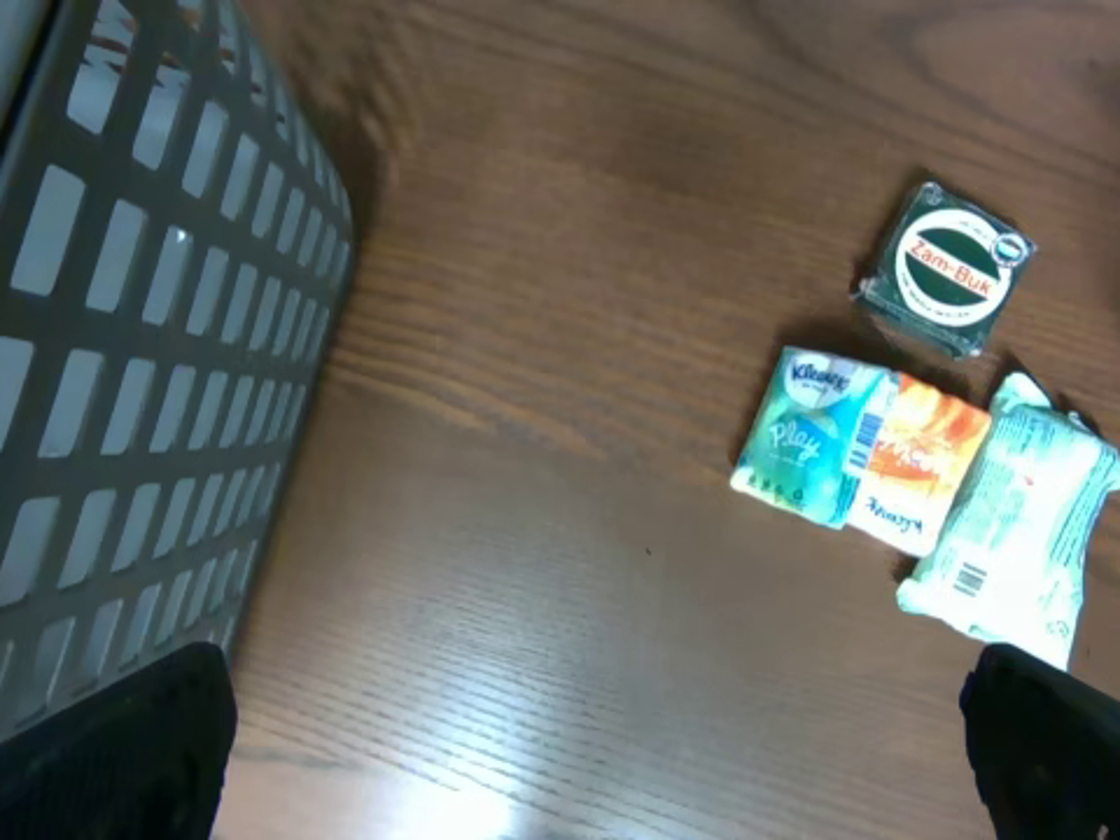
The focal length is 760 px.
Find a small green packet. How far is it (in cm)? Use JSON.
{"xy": [955, 255], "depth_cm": 35.8}
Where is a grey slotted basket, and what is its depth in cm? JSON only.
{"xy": [68, 488], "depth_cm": 19.2}
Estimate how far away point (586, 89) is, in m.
0.390
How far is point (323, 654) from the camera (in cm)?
38.1
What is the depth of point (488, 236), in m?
0.387
